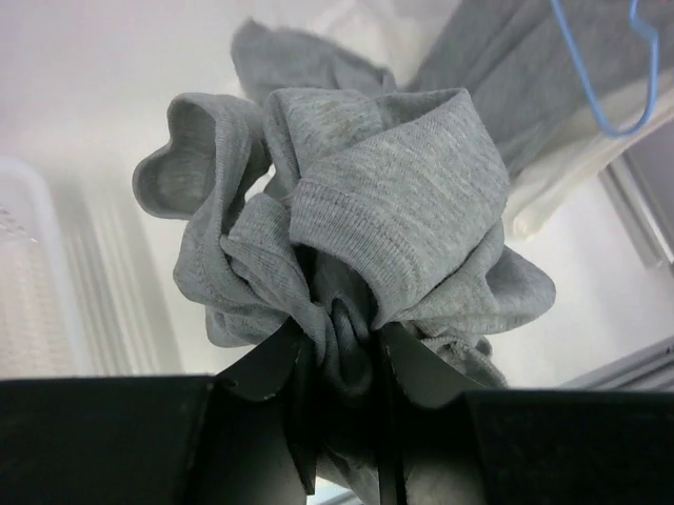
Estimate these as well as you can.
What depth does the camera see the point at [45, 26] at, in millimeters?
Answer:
It's roughly 489 millimeters from the lens.
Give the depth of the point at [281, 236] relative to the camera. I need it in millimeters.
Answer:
The camera is 110 millimeters from the point at [281, 236].
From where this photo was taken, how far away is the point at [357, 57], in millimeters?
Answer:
Estimated at 557 millimeters.
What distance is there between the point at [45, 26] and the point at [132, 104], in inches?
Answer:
Just about 5.5 inches.
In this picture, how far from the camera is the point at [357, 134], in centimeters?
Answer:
11.8 centimeters or so.
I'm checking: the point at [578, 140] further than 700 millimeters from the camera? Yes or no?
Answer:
no
